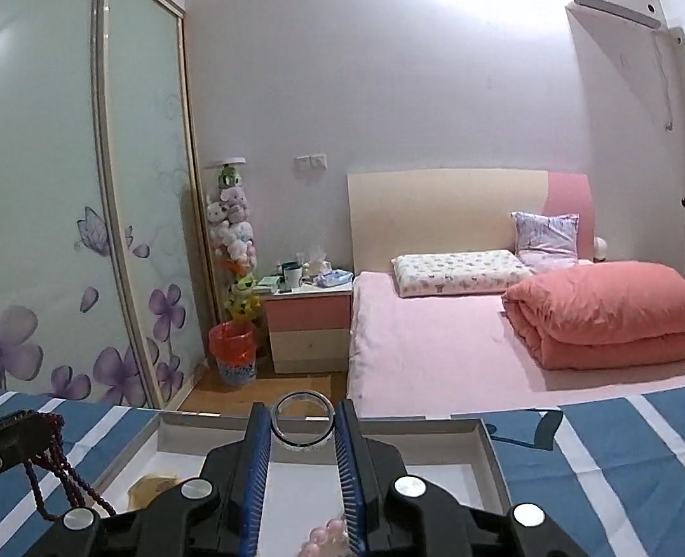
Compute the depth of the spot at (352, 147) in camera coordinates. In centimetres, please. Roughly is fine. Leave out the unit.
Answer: 212
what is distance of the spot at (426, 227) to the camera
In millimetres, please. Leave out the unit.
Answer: 2120
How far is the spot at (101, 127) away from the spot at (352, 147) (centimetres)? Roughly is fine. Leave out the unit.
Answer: 132
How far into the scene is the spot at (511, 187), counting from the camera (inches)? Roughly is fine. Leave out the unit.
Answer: 80
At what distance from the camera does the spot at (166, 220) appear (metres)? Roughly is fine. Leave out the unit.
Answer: 1.82
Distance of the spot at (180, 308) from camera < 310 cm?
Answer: yes
